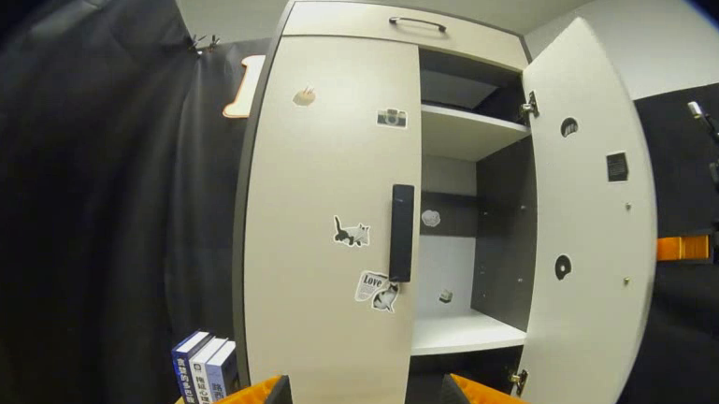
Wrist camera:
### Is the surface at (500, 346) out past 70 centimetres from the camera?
no

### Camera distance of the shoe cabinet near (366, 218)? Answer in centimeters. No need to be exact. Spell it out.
forty-one centimetres

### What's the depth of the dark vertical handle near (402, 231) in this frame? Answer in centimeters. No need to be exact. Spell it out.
thirty-eight centimetres

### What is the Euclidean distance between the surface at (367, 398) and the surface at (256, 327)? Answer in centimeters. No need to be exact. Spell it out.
twenty-two centimetres

